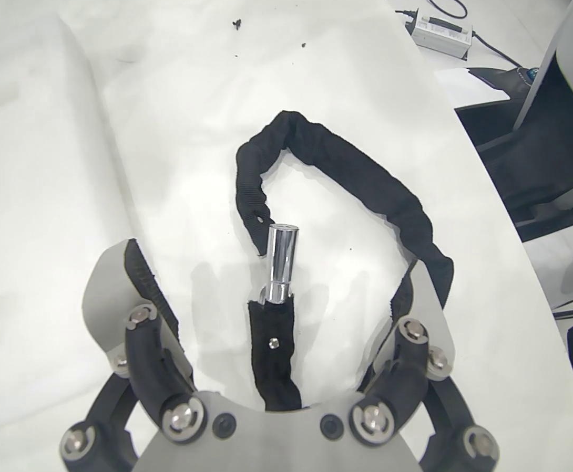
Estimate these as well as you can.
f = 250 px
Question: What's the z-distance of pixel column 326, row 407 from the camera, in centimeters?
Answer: Somewhere near 6 cm.

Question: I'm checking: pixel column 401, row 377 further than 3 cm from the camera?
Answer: yes

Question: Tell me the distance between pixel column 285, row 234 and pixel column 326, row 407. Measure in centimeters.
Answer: About 10 cm apart.

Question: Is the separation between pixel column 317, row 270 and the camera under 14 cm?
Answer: no

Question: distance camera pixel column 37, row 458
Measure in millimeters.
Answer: The camera is 136 mm from pixel column 37, row 458.

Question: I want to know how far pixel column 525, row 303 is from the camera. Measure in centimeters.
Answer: It's about 20 cm away.

